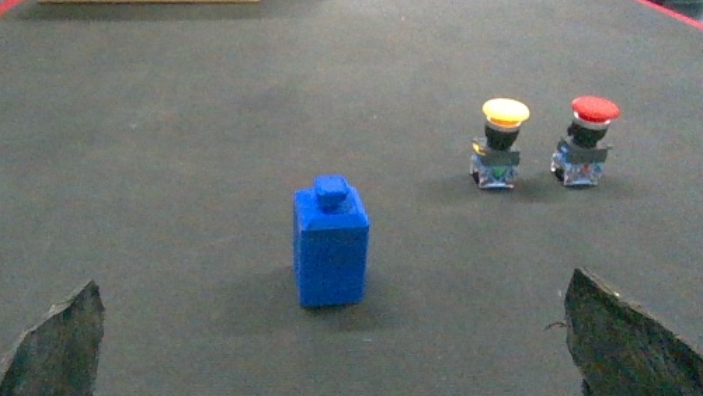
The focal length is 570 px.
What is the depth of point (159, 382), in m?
0.354
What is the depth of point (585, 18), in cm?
102.6
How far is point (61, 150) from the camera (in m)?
0.617
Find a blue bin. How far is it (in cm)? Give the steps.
Pixel: (330, 215)
Edges: (293, 241), (366, 241)
Span in the image = 366 - 293 = 73 px
True span ≈ 4.9 cm
Depth = focal length × true span / span in the image = 570 × 4.9 / 73 = 38.3 cm
